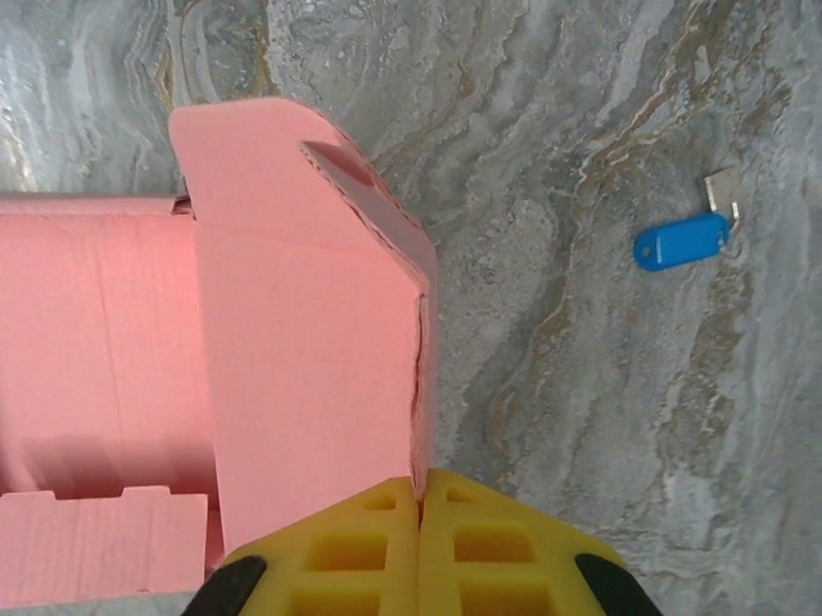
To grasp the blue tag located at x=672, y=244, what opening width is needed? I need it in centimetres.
2.1 centimetres
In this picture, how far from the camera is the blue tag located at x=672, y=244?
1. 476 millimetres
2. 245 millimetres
2
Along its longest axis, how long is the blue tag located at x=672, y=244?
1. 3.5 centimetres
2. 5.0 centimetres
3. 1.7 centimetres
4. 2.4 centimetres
2
